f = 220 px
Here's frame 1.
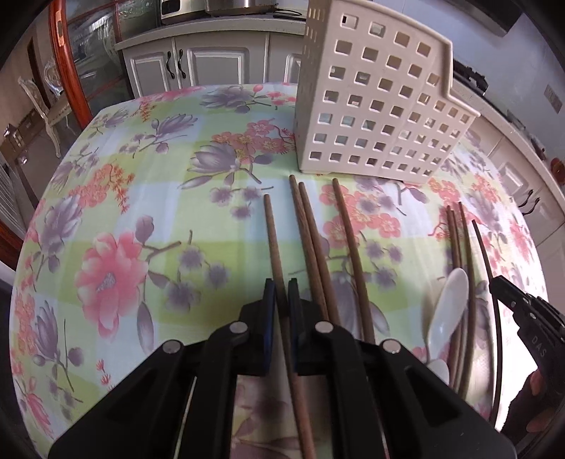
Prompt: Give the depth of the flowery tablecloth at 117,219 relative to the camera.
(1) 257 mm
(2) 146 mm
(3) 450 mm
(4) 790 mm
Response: (2) 146 mm

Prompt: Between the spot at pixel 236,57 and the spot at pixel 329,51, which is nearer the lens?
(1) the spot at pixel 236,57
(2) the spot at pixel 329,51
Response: (2) the spot at pixel 329,51

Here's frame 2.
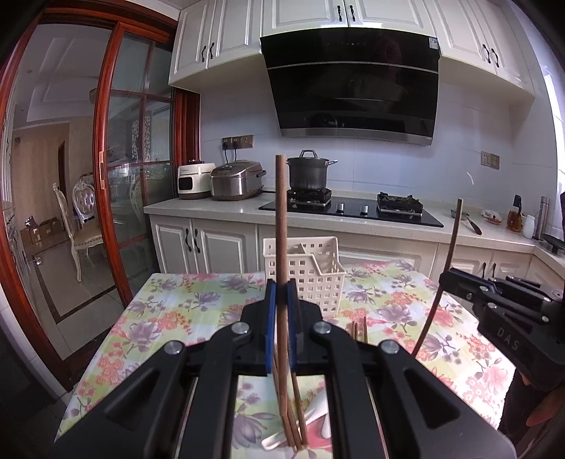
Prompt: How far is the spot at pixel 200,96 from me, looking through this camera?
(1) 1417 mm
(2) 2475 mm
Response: (1) 1417 mm

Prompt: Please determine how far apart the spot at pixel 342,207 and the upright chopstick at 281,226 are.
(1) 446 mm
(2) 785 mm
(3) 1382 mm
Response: (2) 785 mm

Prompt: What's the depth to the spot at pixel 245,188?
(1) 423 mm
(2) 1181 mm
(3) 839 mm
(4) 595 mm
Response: (2) 1181 mm

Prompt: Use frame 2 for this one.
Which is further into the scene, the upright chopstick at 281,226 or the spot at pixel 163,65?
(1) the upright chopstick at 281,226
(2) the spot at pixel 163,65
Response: (2) the spot at pixel 163,65

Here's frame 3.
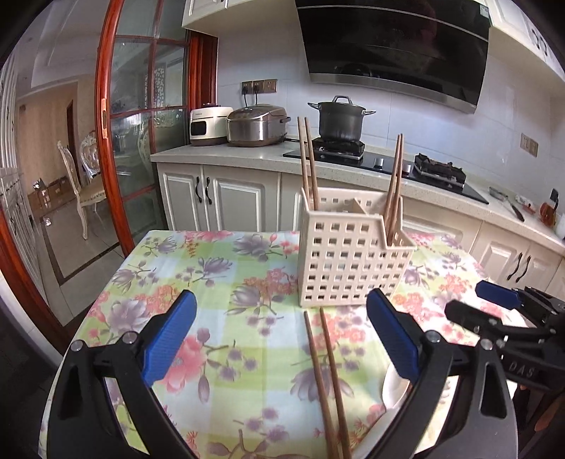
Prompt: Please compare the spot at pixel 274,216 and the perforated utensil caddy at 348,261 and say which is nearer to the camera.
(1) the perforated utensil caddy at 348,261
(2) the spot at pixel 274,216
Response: (1) the perforated utensil caddy at 348,261

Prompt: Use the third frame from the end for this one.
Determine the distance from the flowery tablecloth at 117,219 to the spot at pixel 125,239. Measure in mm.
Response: 25 mm

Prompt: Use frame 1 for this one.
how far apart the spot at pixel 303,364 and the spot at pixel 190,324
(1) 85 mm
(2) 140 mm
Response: (1) 85 mm

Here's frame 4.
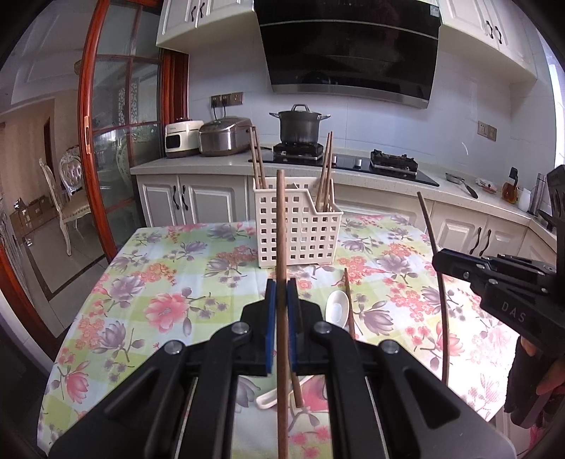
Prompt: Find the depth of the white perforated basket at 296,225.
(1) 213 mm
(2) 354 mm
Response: (2) 354 mm

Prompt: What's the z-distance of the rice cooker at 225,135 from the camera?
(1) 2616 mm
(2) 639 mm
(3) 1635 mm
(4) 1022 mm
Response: (4) 1022 mm

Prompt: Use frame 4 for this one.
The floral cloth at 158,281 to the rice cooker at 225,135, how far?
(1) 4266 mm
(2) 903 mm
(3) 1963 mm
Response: (2) 903 mm

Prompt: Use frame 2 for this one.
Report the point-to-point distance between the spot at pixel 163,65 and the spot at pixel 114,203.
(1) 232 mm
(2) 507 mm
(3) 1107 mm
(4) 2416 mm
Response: (3) 1107 mm

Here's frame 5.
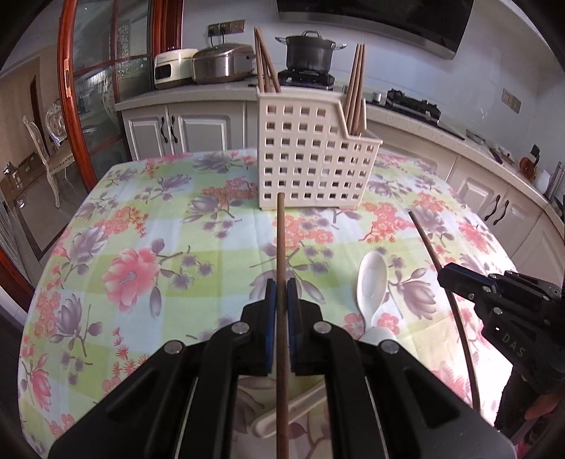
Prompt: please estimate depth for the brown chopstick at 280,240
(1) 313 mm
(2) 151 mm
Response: (2) 151 mm

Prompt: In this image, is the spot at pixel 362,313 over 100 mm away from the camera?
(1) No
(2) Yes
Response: (2) Yes

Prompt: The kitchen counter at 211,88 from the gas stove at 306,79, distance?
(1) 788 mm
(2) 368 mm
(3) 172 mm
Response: (2) 368 mm

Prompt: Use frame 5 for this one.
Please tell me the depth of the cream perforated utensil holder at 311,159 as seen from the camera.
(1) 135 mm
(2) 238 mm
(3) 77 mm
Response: (2) 238 mm

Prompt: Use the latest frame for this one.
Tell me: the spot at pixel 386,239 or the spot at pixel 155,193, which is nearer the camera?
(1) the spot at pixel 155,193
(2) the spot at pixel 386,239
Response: (2) the spot at pixel 386,239

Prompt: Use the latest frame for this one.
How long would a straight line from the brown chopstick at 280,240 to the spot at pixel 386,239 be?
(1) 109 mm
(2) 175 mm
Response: (2) 175 mm

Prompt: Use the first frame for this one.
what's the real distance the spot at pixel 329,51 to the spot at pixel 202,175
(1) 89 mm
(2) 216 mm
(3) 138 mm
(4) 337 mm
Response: (3) 138 mm

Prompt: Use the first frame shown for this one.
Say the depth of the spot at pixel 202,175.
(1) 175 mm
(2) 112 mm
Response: (1) 175 mm

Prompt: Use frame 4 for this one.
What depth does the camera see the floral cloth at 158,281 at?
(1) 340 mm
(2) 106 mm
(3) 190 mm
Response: (1) 340 mm

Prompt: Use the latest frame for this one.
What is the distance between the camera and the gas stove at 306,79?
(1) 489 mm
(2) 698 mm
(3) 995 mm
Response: (2) 698 mm

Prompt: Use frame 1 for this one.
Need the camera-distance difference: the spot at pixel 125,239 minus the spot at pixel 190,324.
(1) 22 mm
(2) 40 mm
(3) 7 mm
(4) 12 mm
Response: (1) 22 mm

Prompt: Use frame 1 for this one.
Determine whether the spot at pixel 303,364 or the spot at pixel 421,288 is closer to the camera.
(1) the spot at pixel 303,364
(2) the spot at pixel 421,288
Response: (1) the spot at pixel 303,364

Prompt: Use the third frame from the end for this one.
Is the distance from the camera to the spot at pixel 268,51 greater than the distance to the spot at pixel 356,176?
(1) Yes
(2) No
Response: (1) Yes

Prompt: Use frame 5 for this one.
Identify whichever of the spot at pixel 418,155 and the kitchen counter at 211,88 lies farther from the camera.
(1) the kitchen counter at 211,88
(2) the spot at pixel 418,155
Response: (1) the kitchen counter at 211,88

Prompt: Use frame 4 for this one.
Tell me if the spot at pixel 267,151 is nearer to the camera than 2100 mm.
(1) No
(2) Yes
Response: (2) Yes

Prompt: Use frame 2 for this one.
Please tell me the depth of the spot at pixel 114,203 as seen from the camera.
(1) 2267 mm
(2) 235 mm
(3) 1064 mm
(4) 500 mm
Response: (3) 1064 mm

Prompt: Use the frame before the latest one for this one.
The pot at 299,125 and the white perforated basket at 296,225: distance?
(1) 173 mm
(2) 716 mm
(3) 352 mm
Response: (2) 716 mm

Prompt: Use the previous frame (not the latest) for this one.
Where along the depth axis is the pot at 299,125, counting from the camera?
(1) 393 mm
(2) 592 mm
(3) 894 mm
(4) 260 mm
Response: (3) 894 mm

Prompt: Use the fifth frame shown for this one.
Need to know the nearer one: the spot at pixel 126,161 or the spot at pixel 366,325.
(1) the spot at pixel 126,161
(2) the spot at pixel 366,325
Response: (2) the spot at pixel 366,325

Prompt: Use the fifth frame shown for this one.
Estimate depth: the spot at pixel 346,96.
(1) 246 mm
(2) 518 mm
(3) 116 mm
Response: (1) 246 mm

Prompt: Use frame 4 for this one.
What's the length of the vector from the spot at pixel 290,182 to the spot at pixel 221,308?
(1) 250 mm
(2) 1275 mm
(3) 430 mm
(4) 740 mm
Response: (1) 250 mm

